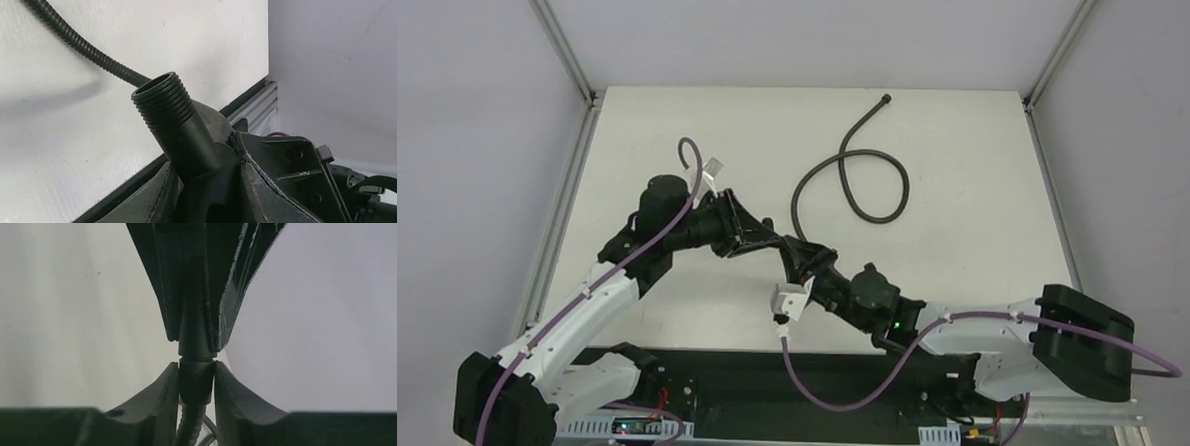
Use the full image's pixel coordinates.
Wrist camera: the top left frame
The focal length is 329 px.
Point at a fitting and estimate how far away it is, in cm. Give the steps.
Pixel: (187, 134)
Opposite edges: (157, 141), (199, 116)
Size in pixels = √((199 − 157)² + (141 − 116)²) = 49 px
Actual size ≈ 2.0 cm
Distance = focal length × actual size ÷ size in pixels = 329 × 2.0 ÷ 49 = 13.4 cm
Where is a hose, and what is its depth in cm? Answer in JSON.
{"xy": [44, 13], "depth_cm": 26.9}
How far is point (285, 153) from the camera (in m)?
0.216
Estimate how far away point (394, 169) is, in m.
0.488
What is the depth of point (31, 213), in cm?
29.5
